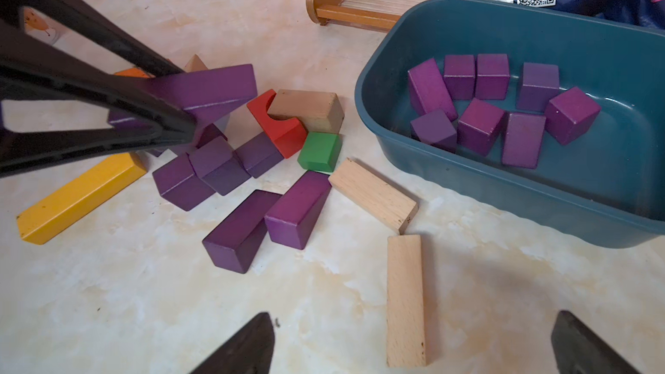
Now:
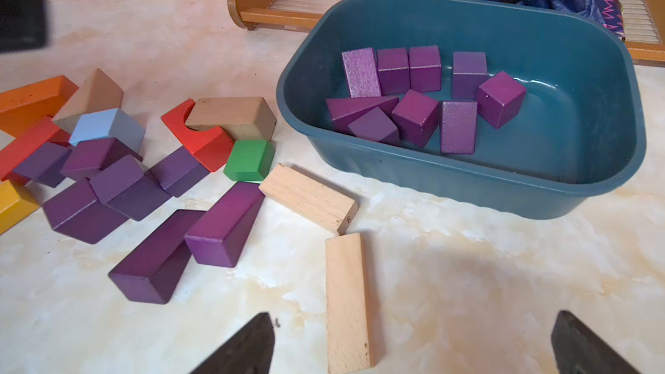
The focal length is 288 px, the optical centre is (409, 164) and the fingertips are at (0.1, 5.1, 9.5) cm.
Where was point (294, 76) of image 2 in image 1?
[370, 77]
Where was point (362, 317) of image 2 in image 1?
[420, 316]
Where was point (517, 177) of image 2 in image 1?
[584, 201]
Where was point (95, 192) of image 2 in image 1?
[193, 167]
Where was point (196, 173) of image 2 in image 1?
[273, 158]
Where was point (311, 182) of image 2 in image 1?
[376, 180]
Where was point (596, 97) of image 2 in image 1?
out of view
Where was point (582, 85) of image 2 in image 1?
[664, 109]
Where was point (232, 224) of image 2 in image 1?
[305, 210]
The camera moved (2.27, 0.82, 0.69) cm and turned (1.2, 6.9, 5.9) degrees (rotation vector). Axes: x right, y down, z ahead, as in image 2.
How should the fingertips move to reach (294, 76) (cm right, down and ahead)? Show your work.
Match in image 1: (370, 77)
Lens distortion: small
With the camera's turn undone = (370, 77) rotated by (-1.2, -6.9, -5.9) degrees = (326, 88)
Parallax in x = 326 - 294 = 32 px
Pixels from centre = 326 - 409 = -83 px
Depth = (focal length * move right - pixels from centre * move ahead) / parallax = (288 * 2.27 - (-83) * 0.69) / 32 = (653.76 - (-57.27)) / 32 = 711.03 / 32 = 22.2 cm
Right of the camera ≈ -8.9 cm
Down from the camera ≈ -6.3 cm
Offset = (right, down, depth) - fingertips = (-8.9, -6.3, 22.2) - (0.1, 5.1, 9.5) = (-9.0, -11.4, 12.7) cm
Between the fingers? no
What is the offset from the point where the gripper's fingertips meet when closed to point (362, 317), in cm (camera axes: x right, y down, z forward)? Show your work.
Match in image 1: (420, 316)
Lens distortion: small
With the camera's turn undone = (420, 316) rotated by (-1.2, -6.9, -5.9) degrees = (401, 324)
Parallax in x = 401 - 362 = 39 px
Pixels from centre = 401 - 409 = -8 px
Depth = (focal length * move right - pixels from centre * move ahead) / parallax = (288 * 2.27 - (-8) * 0.69) / 39 = (653.76 - (-5.52)) / 39 = 659.28 / 39 = 16.9 cm
Right of the camera ≈ -2.8 cm
Down from the camera ≈ 8.4 cm
Offset = (right, down, depth) - fingertips = (-2.8, 8.4, 16.9) - (0.1, 5.1, 9.5) = (-2.9, 3.3, 7.4) cm
Between the fingers? no
